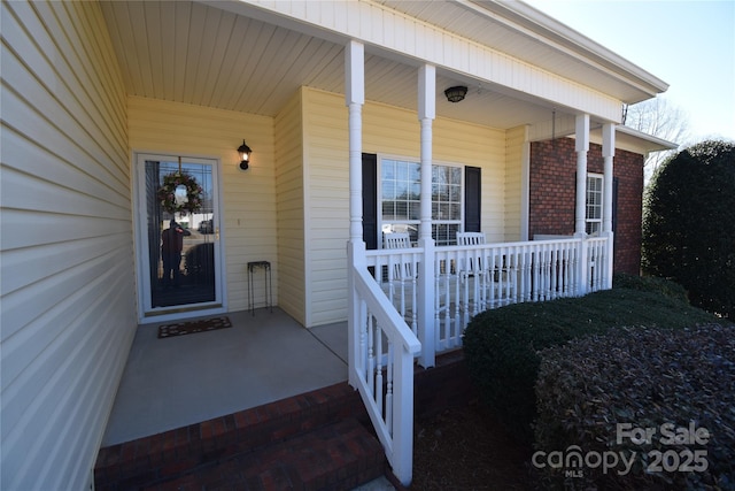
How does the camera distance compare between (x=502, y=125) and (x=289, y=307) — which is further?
(x=502, y=125)

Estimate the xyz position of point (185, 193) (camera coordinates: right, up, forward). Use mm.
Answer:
(-2330, 662, 4254)

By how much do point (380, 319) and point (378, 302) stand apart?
0.10 metres

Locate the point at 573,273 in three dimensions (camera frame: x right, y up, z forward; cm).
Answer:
(260, -35, 419)

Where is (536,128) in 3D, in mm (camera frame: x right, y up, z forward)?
(2822, 1951, 5535)

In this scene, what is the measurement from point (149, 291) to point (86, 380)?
2.79 m

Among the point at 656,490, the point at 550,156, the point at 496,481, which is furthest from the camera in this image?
the point at 550,156

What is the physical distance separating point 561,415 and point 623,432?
350 mm

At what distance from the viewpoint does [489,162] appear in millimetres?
5816

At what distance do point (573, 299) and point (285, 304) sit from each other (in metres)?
3.44

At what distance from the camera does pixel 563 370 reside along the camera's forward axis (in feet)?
5.19

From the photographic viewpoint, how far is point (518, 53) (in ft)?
11.0

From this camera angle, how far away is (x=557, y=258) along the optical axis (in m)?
4.20

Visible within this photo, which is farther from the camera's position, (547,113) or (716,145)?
(716,145)

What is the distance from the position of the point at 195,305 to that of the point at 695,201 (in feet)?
29.2

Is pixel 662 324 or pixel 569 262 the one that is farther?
pixel 569 262

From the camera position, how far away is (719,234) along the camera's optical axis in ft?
19.7

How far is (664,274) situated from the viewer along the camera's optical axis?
696cm

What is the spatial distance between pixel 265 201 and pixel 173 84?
1697 mm

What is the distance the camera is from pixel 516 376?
2.11 meters

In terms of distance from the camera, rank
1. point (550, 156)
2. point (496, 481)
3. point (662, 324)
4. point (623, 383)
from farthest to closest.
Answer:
point (550, 156)
point (662, 324)
point (496, 481)
point (623, 383)

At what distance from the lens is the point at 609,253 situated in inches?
183

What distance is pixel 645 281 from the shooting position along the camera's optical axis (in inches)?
216
